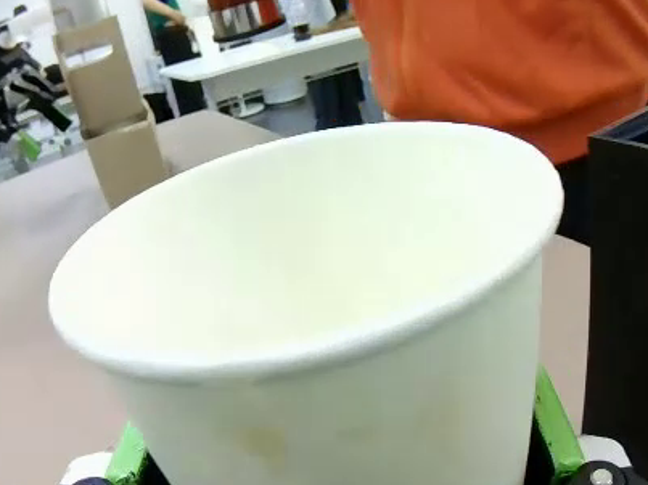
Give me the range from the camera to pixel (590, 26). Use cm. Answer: 48.4 centimeters
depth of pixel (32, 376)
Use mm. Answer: 374 millimeters
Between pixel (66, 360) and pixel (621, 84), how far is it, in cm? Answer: 53.7 centimeters
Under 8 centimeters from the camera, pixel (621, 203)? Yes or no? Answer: no
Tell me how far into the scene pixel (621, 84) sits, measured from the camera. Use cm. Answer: 49.9 centimeters
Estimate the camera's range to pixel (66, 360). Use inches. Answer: 15.1 inches
